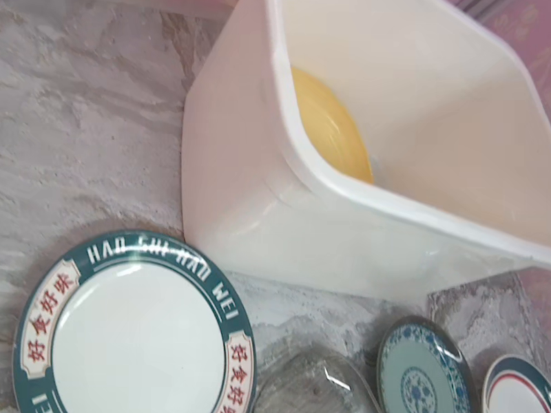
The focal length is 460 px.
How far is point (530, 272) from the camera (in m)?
0.726
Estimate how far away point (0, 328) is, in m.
0.306
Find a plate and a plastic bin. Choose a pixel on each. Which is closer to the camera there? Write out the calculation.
Plate: at (136, 371), depth ≈ 34.0 cm
Plastic bin: at (429, 213), depth ≈ 28.8 cm
Comparison: 28.8 < 34.0
Closer: plastic bin
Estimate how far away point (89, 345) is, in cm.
32.8
